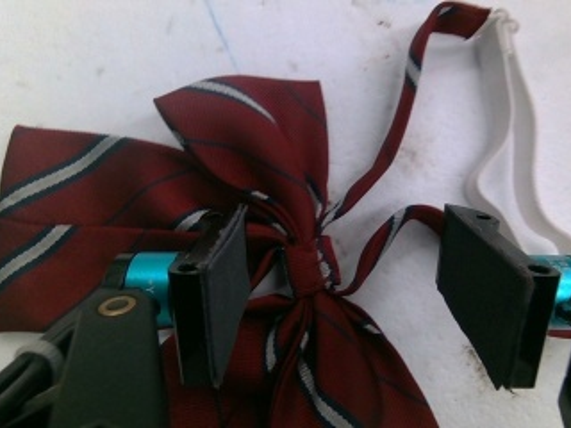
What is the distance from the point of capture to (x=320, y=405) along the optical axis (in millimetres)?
89

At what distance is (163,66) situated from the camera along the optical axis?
0.14 meters

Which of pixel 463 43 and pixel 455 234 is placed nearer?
pixel 455 234

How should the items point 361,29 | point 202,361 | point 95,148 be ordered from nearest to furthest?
point 202,361
point 95,148
point 361,29

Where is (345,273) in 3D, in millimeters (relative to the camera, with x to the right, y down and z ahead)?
(20, 20, 130)

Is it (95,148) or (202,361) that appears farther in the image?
(95,148)

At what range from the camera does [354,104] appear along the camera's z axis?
143 millimetres

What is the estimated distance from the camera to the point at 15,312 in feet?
0.39

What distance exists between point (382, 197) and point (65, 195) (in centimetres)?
10.5

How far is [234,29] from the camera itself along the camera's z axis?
147mm

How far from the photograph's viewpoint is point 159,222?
0.10 meters

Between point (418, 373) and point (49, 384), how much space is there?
0.343 ft

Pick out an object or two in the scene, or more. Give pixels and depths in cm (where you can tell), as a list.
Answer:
- white strap [513, 116]: 14.5 cm
- dark red striped bow tie [232, 134]

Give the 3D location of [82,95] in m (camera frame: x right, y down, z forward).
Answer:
(-0.070, -0.041, 0.138)

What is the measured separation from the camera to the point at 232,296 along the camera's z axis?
0.276ft

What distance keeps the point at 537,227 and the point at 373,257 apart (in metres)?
0.07

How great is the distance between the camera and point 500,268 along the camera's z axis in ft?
0.24

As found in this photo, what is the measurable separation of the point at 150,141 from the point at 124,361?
0.10 meters
